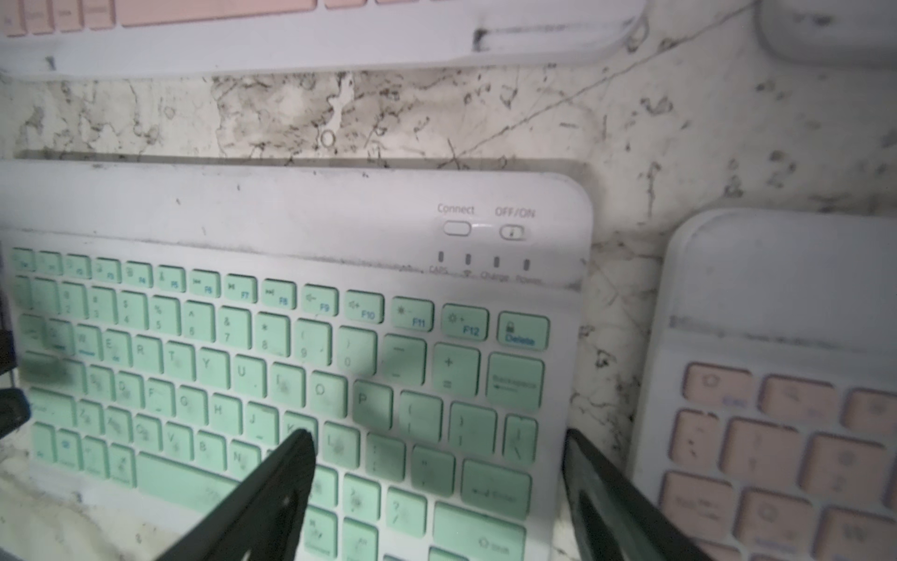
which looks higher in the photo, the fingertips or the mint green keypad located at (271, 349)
the mint green keypad located at (271, 349)
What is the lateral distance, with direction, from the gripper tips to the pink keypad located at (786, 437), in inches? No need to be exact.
right 4 in
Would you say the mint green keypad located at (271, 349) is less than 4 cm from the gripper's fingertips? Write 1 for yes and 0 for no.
0
